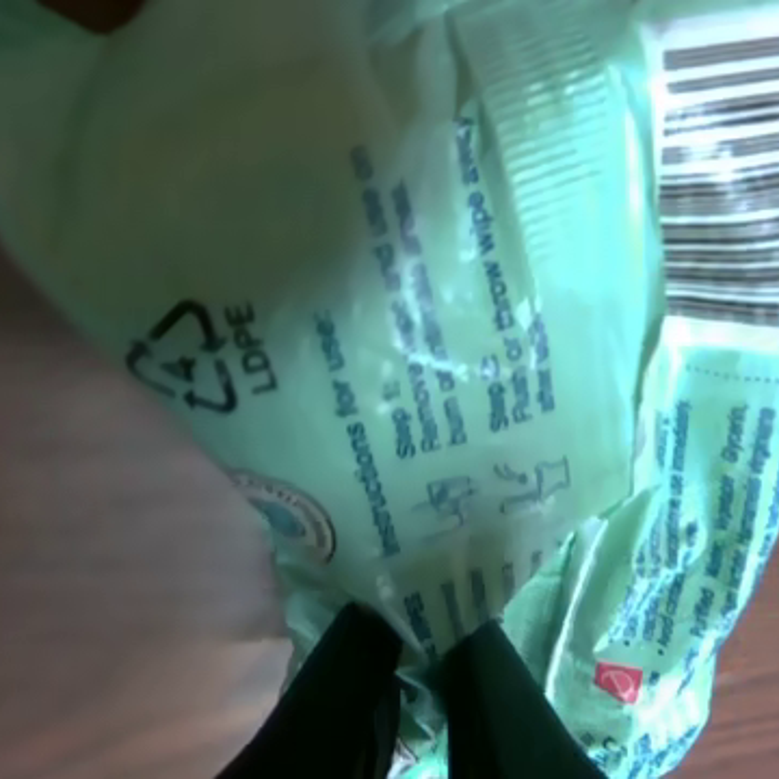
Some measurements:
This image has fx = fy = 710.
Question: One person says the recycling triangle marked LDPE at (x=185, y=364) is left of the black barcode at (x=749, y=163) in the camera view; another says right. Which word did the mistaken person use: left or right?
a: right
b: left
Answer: a

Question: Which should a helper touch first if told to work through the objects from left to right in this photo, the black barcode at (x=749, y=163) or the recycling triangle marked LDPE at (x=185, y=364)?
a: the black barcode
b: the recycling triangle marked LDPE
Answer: b

